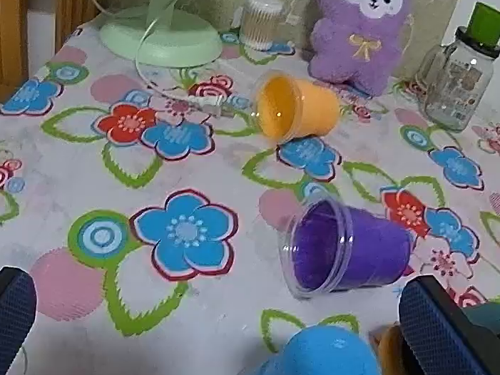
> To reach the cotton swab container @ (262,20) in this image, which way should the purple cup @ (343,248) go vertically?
up
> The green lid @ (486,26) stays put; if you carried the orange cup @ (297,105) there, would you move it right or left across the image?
right
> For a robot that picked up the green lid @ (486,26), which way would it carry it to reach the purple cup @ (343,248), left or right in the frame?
left
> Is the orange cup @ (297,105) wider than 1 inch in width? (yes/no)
yes
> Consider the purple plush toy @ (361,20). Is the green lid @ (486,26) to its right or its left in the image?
right
